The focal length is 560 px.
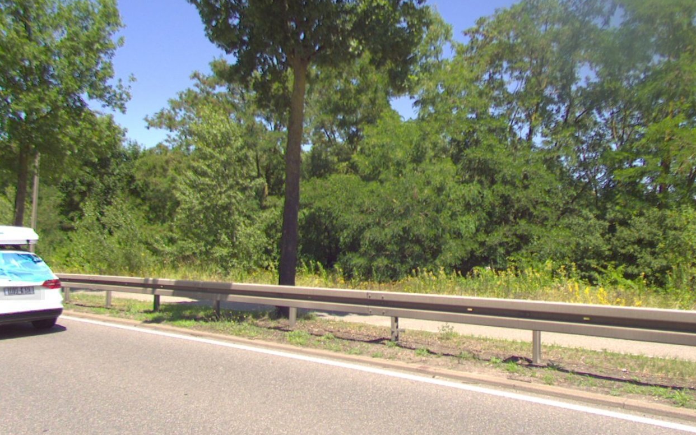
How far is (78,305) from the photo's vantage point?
842 centimetres

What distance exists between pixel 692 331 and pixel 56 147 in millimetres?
17685

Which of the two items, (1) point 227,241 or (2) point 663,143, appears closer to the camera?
(2) point 663,143

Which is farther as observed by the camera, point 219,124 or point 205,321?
point 219,124

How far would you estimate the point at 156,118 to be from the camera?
1128 inches

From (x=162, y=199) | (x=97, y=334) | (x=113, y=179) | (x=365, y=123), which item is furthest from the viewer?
(x=113, y=179)

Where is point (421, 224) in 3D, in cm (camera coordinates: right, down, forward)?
(240, 22, 1805)

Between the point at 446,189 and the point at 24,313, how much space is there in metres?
13.7

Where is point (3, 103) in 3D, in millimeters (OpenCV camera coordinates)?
(-10467, -3352, 17448)

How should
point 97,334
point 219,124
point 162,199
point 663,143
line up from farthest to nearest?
point 162,199 → point 219,124 → point 663,143 → point 97,334

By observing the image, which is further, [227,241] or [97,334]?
[227,241]

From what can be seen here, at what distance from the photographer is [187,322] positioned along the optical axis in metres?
9.78

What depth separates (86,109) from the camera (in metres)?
17.5

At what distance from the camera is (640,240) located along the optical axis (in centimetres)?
1687

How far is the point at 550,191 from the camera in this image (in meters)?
21.1

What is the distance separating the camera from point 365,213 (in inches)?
766

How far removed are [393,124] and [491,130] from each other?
12.2 feet

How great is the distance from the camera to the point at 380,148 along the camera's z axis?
2199cm

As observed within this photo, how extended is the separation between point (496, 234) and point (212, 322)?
14.5 m

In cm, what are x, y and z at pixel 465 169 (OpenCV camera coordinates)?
(431, -172, 2033)

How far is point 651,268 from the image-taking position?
15.8 meters

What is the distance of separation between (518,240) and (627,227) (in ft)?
10.9

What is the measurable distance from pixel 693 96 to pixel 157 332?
1684cm
